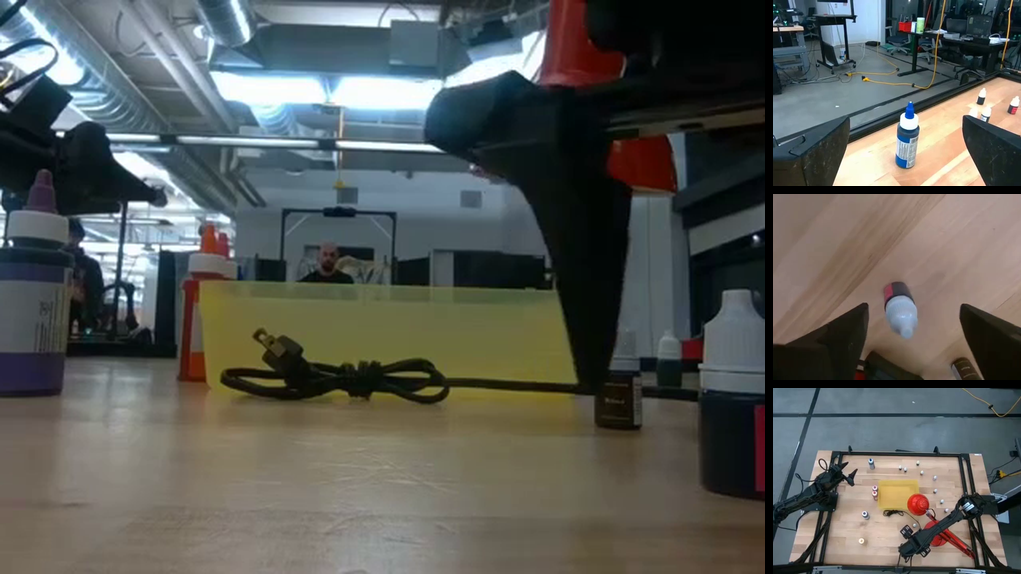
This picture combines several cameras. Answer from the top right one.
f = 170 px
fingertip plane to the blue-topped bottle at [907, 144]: 11.6 centimeters
